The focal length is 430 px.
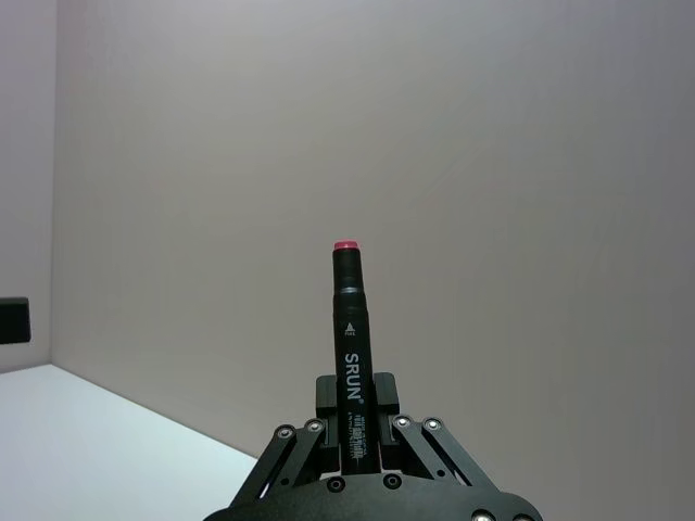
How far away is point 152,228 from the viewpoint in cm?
63.4

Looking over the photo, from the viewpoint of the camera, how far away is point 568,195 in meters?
0.349

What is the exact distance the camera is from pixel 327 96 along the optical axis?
46.2 cm

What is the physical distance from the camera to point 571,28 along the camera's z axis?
340mm

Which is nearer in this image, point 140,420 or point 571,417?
point 571,417

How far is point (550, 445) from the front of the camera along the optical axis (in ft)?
1.203

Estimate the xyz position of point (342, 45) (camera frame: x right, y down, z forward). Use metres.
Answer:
(-0.002, -0.228, 0.449)

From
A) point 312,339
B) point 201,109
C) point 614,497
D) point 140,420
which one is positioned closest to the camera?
point 614,497

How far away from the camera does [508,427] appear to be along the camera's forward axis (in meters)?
0.384

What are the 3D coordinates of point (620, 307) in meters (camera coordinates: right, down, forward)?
(0.217, 0.037, 0.334)

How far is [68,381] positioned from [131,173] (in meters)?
0.385

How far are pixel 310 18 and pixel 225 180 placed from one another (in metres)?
0.216

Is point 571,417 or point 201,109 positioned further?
point 201,109

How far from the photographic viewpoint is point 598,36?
13.04 inches

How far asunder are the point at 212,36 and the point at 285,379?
1.459 ft

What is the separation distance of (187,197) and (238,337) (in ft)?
0.677

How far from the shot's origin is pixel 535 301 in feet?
1.202

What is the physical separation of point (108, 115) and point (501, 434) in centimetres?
71.1

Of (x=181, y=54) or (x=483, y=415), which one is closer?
(x=483, y=415)

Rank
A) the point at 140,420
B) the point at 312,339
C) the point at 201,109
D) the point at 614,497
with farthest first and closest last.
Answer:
the point at 140,420, the point at 201,109, the point at 312,339, the point at 614,497

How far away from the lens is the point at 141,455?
1.743ft

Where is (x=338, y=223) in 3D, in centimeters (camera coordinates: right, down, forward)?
(-0.7, -4.1, 46.5)

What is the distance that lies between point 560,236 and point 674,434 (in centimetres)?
17.1
